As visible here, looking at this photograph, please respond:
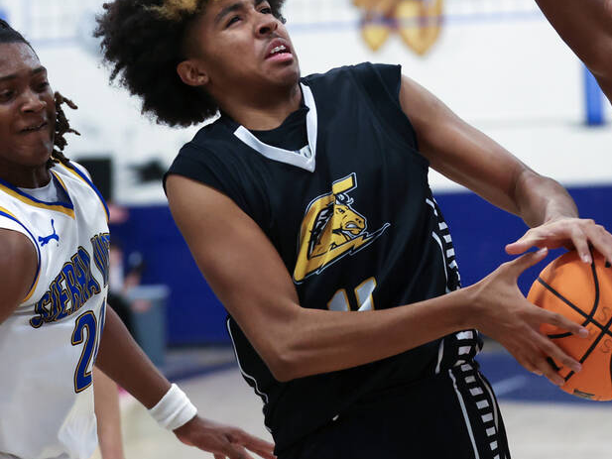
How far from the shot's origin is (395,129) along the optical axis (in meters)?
2.51

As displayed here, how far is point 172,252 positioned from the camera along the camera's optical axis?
41.8ft

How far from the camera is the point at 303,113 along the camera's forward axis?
2.51m

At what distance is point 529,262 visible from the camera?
6.92 feet

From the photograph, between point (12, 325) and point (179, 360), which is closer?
point (12, 325)

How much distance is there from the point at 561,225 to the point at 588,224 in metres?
0.07

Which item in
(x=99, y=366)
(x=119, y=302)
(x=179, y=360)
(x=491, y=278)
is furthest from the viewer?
(x=179, y=360)

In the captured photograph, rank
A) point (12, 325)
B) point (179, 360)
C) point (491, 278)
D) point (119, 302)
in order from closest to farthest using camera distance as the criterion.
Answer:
1. point (491, 278)
2. point (12, 325)
3. point (119, 302)
4. point (179, 360)

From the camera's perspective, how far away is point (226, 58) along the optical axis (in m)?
2.51

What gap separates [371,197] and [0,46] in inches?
32.6

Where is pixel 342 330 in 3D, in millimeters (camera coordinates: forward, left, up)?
(2165, -64, -174)

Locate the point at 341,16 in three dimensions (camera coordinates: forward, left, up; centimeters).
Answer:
(1235, -35, 212)

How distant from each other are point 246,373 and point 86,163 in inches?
404

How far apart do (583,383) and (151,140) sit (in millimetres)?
10626

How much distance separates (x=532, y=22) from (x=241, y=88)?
32.5 ft

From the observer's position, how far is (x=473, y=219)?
1217 cm

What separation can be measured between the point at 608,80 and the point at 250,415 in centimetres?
621

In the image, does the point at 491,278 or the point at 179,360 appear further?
the point at 179,360

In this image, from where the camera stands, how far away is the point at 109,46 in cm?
269

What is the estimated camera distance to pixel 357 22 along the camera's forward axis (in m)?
12.3

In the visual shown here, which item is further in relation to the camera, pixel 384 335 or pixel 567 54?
pixel 567 54

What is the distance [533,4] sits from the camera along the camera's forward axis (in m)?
11.8

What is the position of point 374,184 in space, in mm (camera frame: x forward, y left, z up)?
(2407, -132, 86)
